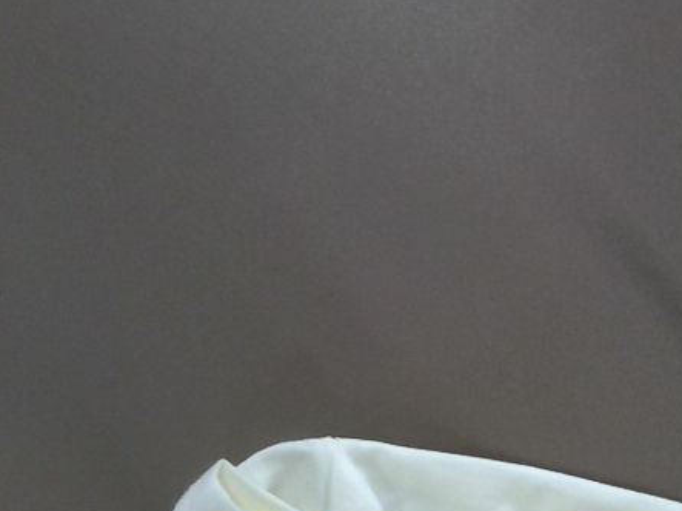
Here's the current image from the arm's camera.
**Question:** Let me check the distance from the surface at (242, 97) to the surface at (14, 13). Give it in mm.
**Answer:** 87mm

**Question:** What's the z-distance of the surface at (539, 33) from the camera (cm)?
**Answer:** 21.7cm

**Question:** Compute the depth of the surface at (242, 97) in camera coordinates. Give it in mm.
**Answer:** 234mm

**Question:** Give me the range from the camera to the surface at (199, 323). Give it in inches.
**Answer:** 9.2in

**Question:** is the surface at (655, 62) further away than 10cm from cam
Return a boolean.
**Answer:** true

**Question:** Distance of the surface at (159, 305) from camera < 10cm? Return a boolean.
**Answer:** false

